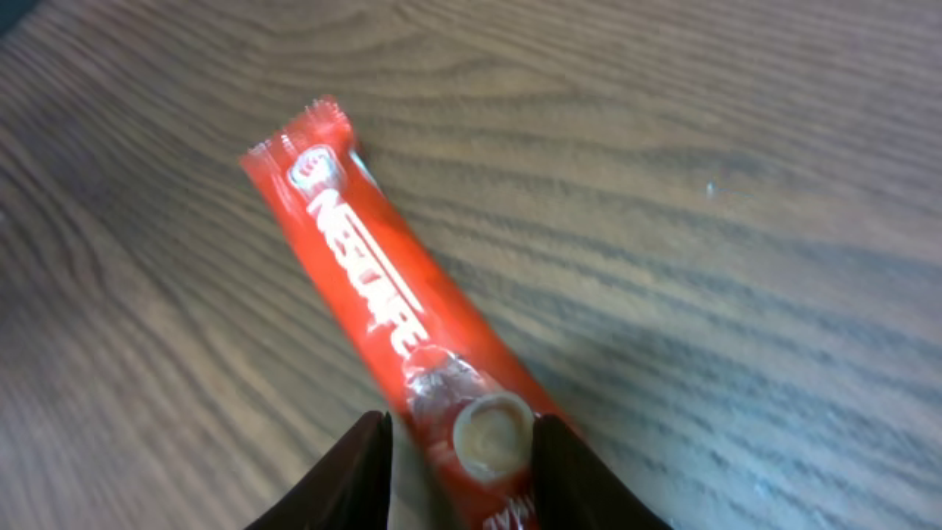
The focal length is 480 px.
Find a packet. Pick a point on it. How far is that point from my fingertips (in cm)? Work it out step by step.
Where the fingertips would meet: pixel (466, 438), depth ≈ 9.5 cm
Packet: pixel (465, 398), depth ≈ 10.1 cm
Forward = object depth − fingertip depth = 10.1 − 9.5 = 0.6 cm
Right of the fingertips ≈ 0.0 cm
Down from the fingertips ≈ -0.6 cm
Distance = √(forward² + right² + down²) = √(0.6² + 0.0² + (-0.6)²) = 0.8 cm
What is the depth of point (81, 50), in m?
0.221
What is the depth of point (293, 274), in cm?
14.1
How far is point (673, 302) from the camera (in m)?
0.112
